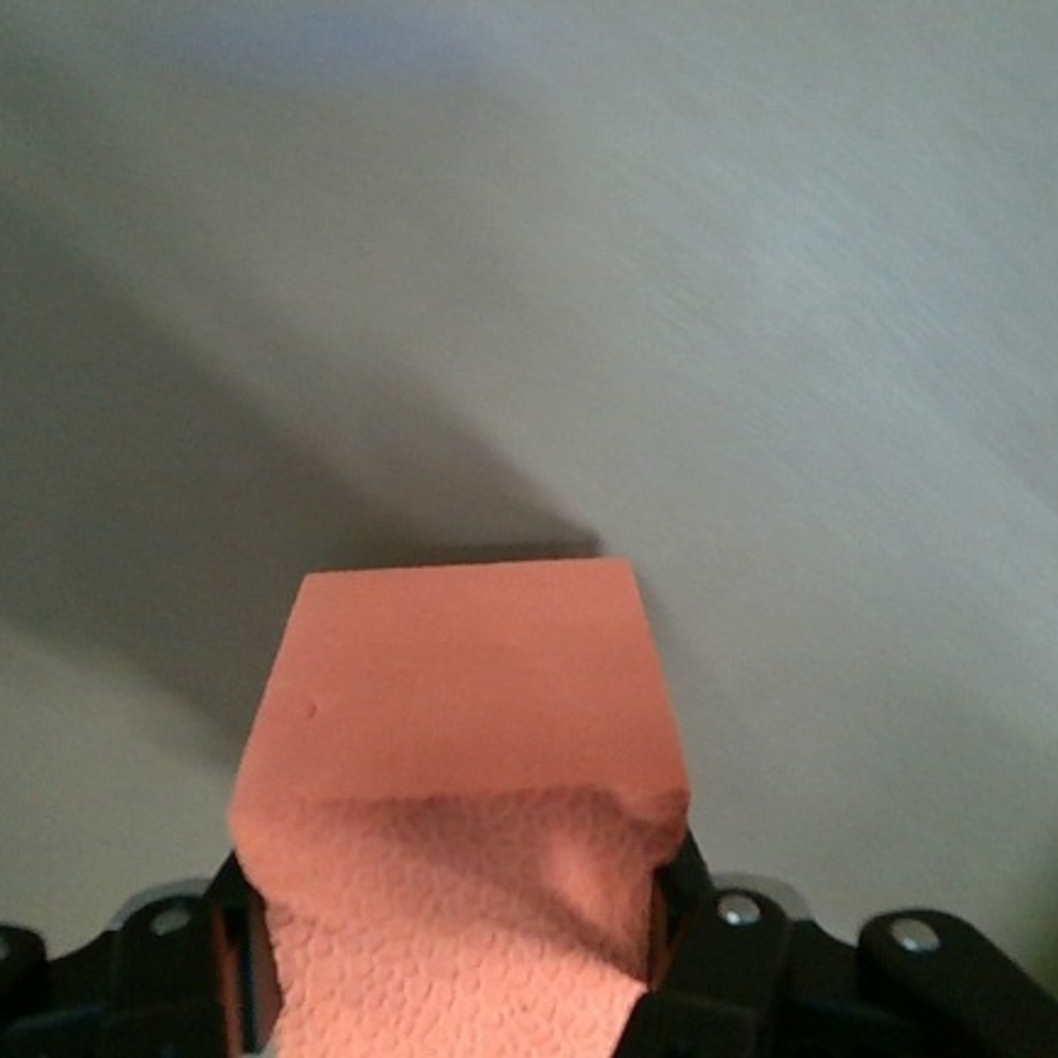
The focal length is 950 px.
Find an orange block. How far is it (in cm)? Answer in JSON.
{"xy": [464, 794], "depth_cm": 11.7}
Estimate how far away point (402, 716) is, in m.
0.13
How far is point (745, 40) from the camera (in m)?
0.15
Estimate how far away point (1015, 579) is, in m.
0.19
